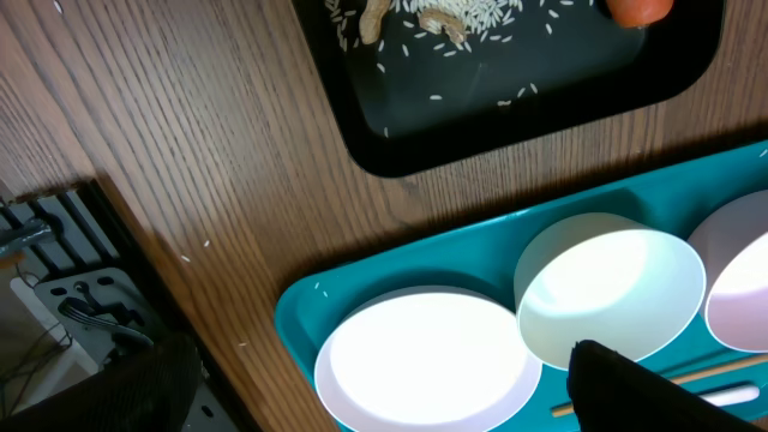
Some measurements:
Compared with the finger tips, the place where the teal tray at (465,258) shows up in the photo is higher.
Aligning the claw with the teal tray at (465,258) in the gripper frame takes 59 millimetres to the right and 83 millimetres down.
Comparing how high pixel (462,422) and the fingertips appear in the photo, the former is lower.
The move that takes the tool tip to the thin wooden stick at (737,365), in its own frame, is 317 millimetres to the right, 200 millimetres down and 184 millimetres forward.
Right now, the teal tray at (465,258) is 203 millimetres from the gripper tips.
